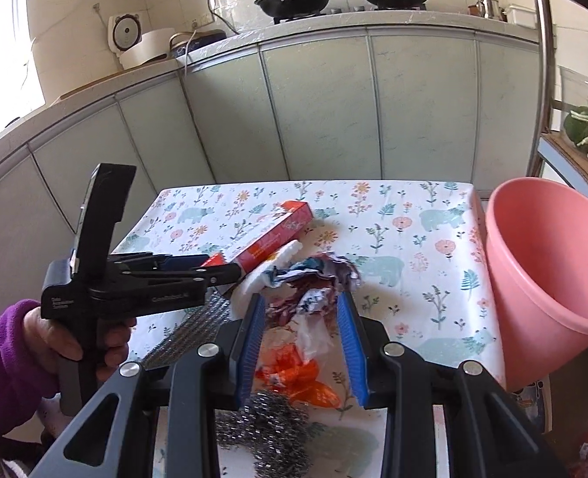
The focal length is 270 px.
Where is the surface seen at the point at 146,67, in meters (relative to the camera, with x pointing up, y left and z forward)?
(0.614, 0.541, 0.717)

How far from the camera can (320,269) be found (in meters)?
0.21

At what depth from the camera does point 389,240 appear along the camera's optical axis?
0.28 m

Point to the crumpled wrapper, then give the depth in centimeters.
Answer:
[312,278], 20.8 centimeters

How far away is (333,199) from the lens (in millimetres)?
345

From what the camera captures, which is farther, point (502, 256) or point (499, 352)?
point (502, 256)

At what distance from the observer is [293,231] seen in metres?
0.29

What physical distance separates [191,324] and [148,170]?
808 millimetres

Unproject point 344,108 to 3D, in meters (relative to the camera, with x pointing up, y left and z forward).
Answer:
(0.475, -0.184, 0.885)

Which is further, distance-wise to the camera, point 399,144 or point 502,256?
point 399,144

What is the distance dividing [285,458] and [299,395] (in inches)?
1.79

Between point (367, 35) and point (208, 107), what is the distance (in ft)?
2.27

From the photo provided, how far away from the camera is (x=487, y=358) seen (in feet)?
0.48

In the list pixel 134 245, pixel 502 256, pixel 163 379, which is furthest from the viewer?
pixel 134 245

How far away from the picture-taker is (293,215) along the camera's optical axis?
0.949 feet

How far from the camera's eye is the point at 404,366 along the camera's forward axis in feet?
0.22

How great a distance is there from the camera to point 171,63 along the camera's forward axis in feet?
2.71

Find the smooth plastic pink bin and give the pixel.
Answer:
[561, 274]

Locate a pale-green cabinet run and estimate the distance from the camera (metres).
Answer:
(422, 104), 0.791 metres

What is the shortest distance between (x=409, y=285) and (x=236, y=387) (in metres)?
0.20
